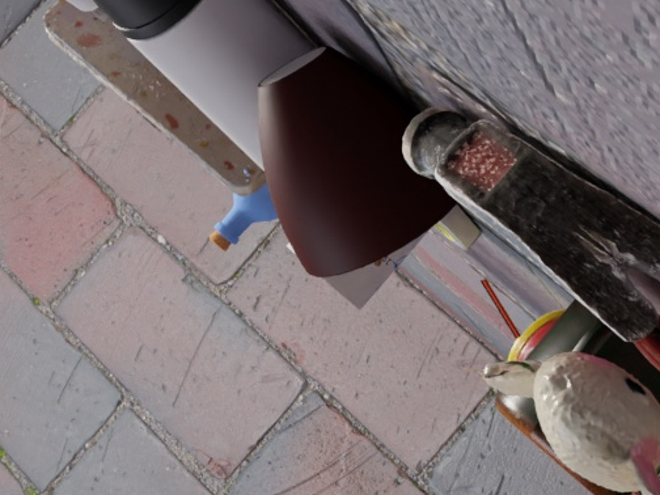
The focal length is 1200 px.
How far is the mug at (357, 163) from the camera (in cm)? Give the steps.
Endpoints: (298, 58), (387, 258)
True size ≈ 10.5 cm
Apparent size = √((387 − 298)² + (258 − 58)²) = 219 px
Distance = focal length × true size ÷ apparent size = 1200 × 10.5 ÷ 219 = 57.5 cm
